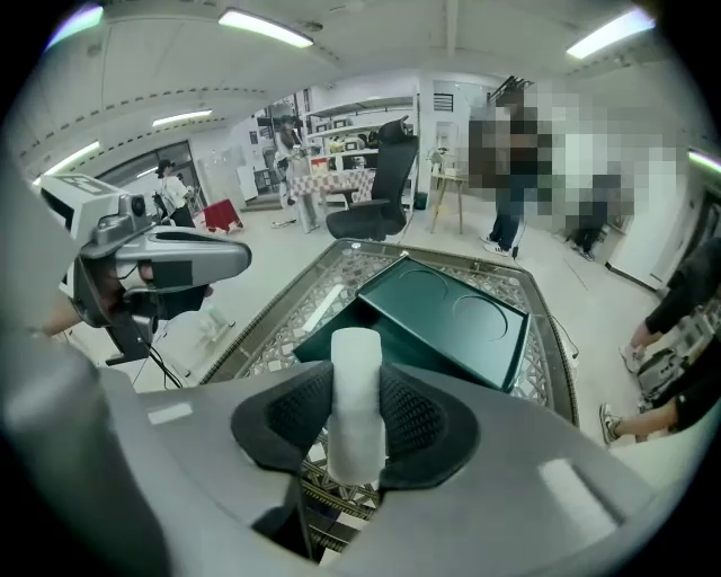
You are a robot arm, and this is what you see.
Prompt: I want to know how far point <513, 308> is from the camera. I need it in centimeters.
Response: Somewhere near 20.7 centimeters.

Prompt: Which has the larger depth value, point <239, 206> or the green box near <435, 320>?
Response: Point <239, 206> is further.

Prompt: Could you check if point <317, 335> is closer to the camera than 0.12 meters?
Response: No

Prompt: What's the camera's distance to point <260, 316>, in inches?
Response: The depth is 13.1 inches.

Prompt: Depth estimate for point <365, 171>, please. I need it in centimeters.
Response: Maybe 183.6 centimeters.

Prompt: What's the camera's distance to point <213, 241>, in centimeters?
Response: Approximately 12.0 centimeters.

